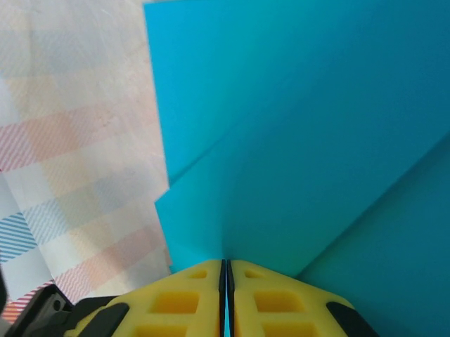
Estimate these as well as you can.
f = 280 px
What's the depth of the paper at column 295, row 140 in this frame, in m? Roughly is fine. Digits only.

0.06

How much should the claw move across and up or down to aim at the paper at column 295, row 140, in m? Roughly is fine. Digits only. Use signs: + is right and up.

+0.02, +0.05

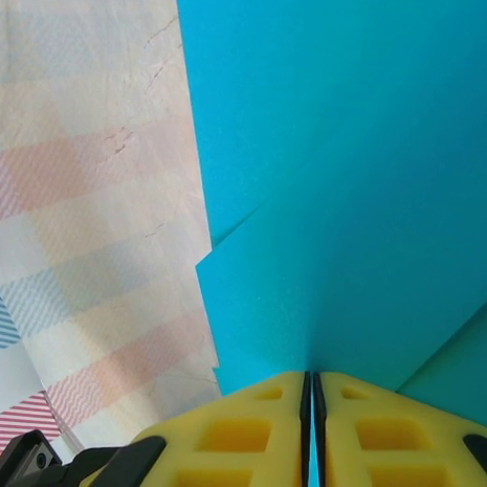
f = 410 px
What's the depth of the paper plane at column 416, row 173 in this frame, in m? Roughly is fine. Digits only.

0.06

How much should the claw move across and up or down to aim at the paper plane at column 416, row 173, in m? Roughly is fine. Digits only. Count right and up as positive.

+0.01, +0.06

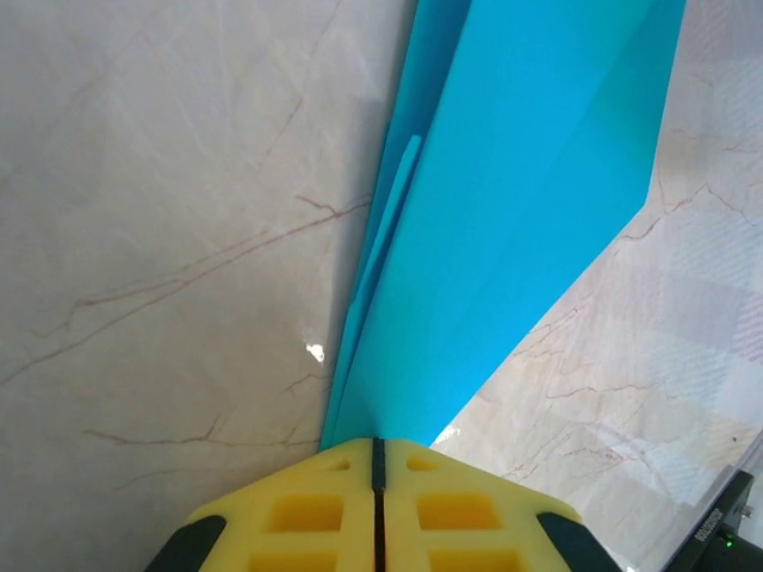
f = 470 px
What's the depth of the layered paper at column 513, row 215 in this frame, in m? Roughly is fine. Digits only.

0.10

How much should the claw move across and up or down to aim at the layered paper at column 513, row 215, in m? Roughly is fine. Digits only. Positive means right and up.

+0.03, +0.04

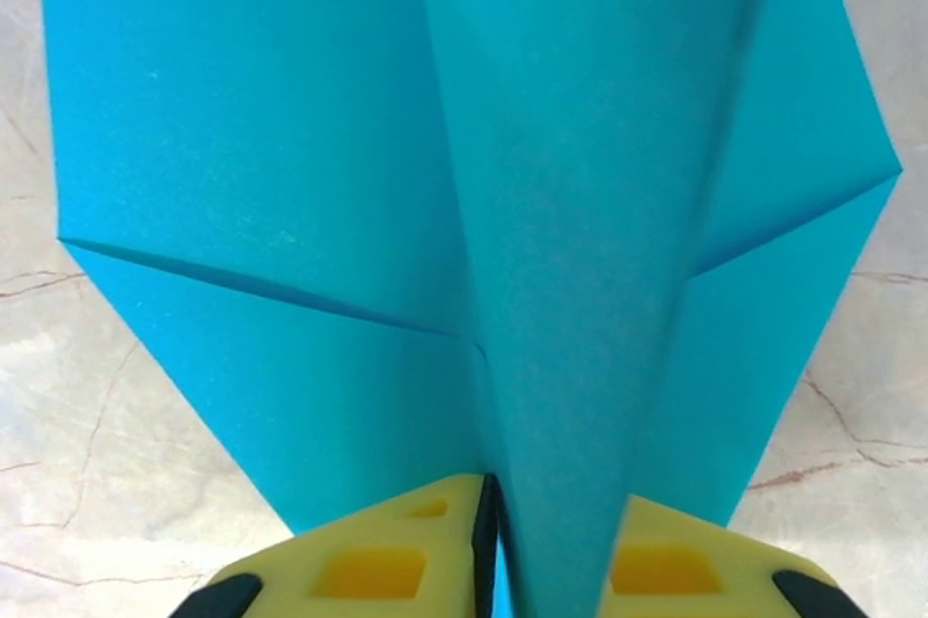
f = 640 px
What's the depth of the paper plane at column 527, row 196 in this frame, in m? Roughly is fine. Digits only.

0.07

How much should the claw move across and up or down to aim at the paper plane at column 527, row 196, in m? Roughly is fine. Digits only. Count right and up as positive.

+0.00, +0.05

